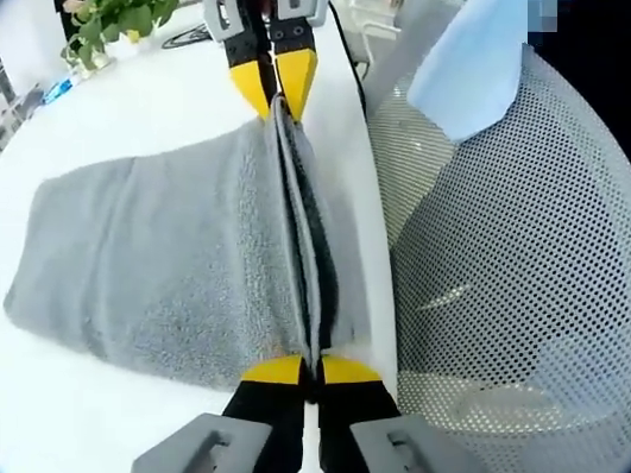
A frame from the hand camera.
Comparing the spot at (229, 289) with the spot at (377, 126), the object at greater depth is the spot at (377, 126).
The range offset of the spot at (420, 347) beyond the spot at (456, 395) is 4 centimeters.
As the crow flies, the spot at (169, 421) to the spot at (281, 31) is 25 centimeters.
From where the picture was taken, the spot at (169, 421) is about 11 centimeters away.
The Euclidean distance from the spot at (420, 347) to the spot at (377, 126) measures 22 centimeters.
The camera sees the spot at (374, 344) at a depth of 15 centimeters.
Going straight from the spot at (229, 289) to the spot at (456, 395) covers 15 centimeters.
